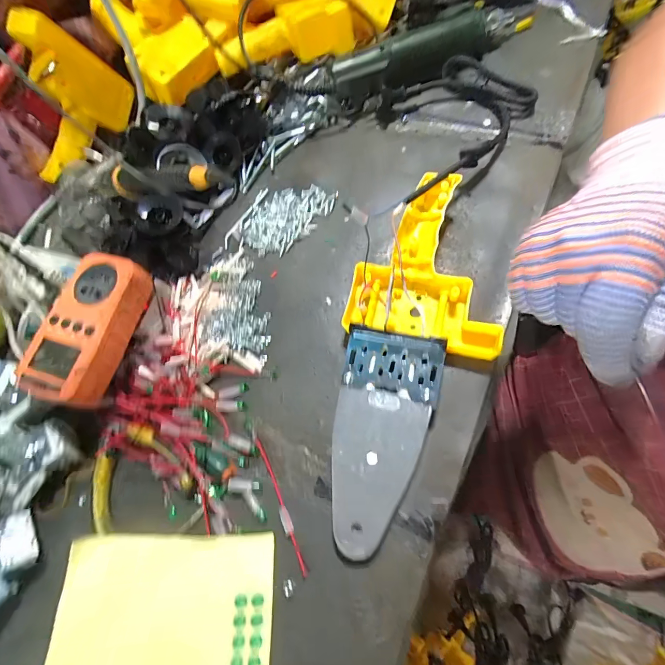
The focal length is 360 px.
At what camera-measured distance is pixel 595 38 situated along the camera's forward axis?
0.392 meters

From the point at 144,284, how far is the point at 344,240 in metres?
0.192

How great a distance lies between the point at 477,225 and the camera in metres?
0.338

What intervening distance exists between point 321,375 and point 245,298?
11.2 centimetres

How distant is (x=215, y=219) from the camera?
1.292 ft

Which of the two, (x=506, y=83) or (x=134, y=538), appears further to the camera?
(x=506, y=83)

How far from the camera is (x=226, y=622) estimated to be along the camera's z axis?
0.835 feet

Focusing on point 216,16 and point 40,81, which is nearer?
point 40,81

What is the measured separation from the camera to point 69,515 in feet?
1.042

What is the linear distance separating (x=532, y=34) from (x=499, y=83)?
98 millimetres

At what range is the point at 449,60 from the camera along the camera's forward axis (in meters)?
0.403

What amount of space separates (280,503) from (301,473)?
0.089 ft

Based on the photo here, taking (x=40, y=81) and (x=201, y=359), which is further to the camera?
(x=40, y=81)

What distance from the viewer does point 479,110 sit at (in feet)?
1.275

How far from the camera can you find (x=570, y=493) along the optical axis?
0.325 metres

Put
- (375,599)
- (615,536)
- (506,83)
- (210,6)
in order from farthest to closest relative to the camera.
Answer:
(210,6)
(506,83)
(615,536)
(375,599)

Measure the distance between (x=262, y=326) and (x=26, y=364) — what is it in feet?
0.641

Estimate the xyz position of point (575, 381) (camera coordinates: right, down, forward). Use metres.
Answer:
(0.206, 0.042, 0.303)

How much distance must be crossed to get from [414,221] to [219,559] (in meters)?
0.319

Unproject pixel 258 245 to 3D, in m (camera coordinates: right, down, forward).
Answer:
(-0.078, -0.090, 0.372)

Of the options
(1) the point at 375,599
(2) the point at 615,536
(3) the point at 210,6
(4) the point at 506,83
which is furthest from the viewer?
(3) the point at 210,6

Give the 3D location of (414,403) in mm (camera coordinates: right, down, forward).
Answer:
(62, 54, 270)

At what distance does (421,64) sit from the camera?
404 millimetres
